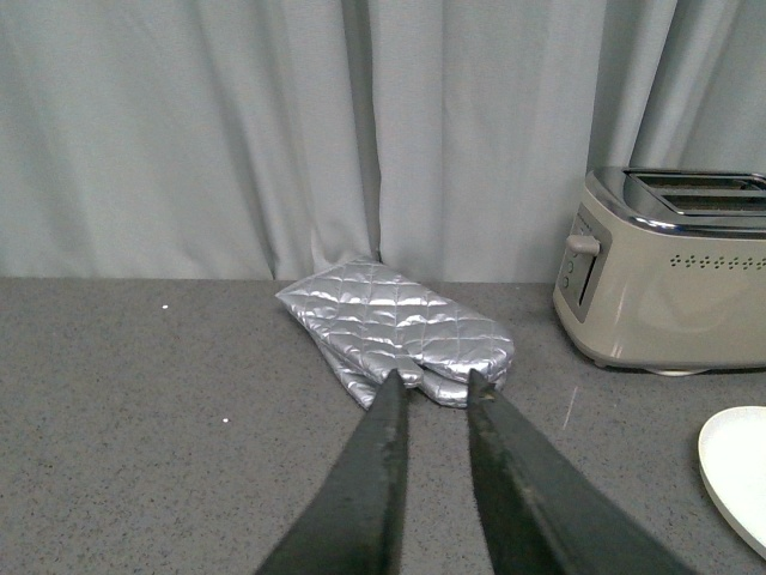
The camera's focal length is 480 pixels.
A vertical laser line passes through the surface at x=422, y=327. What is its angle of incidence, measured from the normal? 14 degrees
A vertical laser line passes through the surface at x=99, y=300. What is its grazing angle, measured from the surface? 90 degrees
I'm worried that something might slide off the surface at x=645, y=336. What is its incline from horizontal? 88 degrees
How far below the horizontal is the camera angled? 32 degrees
